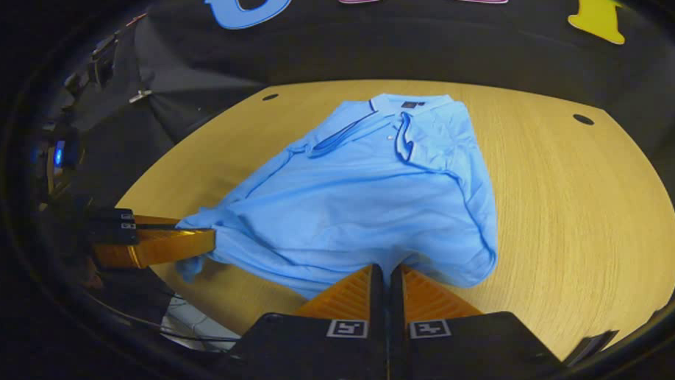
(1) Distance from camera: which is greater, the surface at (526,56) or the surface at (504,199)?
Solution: the surface at (526,56)
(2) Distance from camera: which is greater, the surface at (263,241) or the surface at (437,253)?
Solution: the surface at (263,241)
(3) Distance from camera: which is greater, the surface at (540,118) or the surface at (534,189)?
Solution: the surface at (540,118)
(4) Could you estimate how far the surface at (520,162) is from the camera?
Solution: about 23.9 centimeters
